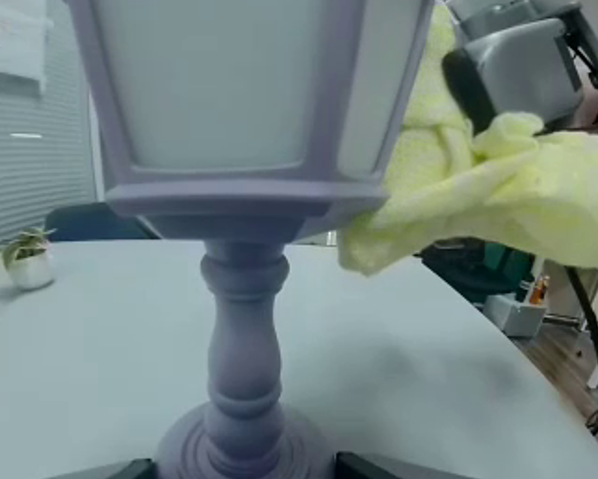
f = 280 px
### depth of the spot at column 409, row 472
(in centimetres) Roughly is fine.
Around 6 cm.

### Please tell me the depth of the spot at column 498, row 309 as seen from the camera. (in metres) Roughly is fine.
Its depth is about 1.55 m.

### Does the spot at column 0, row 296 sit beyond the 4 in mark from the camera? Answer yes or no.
Yes

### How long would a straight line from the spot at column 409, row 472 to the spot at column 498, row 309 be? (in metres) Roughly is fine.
It comes to 1.94 m.

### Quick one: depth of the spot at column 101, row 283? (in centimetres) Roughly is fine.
Around 29 cm.

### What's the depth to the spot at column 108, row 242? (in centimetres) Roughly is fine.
The camera is 51 cm from the spot at column 108, row 242.

